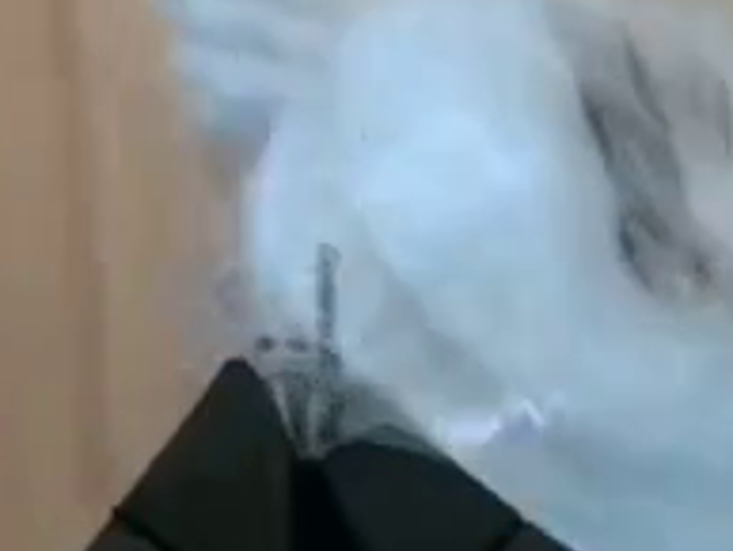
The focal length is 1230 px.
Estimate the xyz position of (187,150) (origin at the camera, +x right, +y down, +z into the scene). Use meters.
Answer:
(-0.027, -0.018, 0.179)

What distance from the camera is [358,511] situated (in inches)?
3.11

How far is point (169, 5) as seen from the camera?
0.593ft

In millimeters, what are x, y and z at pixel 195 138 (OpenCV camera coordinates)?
(-26, -20, 179)

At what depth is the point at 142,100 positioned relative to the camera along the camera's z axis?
180mm

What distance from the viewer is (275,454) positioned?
0.086m

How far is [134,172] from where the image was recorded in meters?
0.180

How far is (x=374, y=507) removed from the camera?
79 millimetres

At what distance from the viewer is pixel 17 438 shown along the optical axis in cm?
17.9

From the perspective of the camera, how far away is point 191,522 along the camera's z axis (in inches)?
2.91

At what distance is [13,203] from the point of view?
181 millimetres
